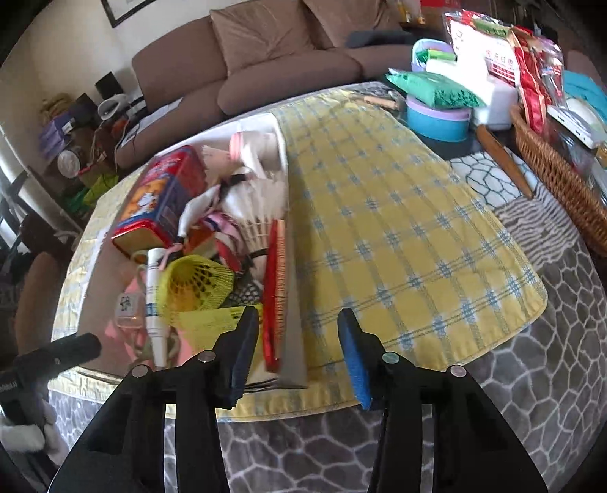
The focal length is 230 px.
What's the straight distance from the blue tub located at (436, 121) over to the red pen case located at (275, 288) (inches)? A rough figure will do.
Approximately 12 inches.

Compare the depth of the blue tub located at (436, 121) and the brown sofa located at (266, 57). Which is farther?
the brown sofa

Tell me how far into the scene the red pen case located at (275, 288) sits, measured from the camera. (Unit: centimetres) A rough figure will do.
Depth: 15 centimetres.

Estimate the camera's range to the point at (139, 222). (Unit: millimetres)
It's 186 millimetres away.

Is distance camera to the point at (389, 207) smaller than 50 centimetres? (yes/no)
Yes

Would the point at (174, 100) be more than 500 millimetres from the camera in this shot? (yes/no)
Yes

